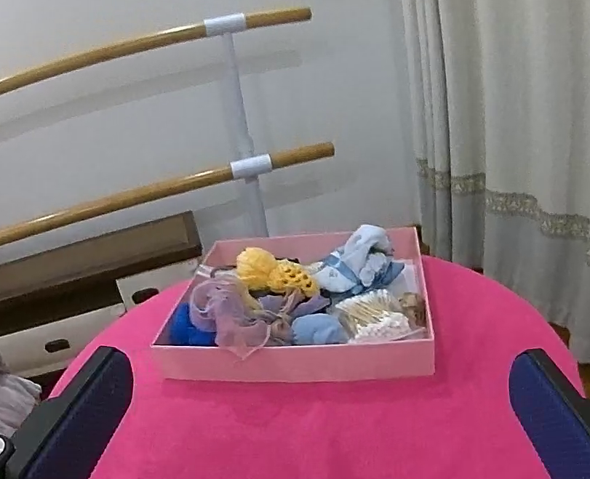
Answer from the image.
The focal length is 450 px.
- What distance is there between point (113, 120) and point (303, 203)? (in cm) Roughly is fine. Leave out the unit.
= 88
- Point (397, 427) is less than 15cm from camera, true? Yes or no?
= No
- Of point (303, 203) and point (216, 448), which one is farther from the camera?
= point (303, 203)
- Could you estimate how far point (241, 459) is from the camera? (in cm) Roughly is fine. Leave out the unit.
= 36
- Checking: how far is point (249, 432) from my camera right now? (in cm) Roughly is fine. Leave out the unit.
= 39
